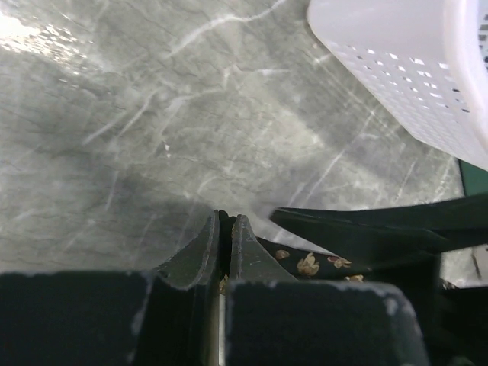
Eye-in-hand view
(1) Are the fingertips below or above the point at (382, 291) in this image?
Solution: Above.
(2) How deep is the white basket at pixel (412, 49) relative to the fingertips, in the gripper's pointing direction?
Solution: 4.7 cm.
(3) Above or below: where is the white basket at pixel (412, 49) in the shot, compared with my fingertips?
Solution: Above.
